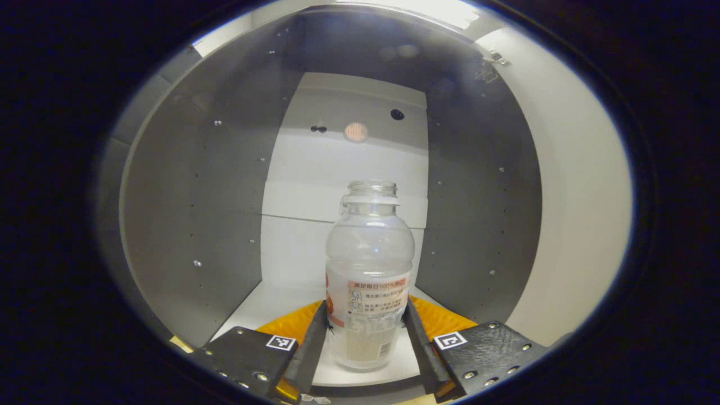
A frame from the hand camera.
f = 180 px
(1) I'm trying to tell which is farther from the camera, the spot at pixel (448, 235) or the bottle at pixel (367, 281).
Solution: The spot at pixel (448, 235).
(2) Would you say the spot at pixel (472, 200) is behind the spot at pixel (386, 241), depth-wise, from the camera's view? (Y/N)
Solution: Y.
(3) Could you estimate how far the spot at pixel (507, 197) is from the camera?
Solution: Around 189 millimetres.
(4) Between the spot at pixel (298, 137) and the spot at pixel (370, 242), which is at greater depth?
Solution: The spot at pixel (298, 137).
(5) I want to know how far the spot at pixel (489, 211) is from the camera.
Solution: Around 223 millimetres.
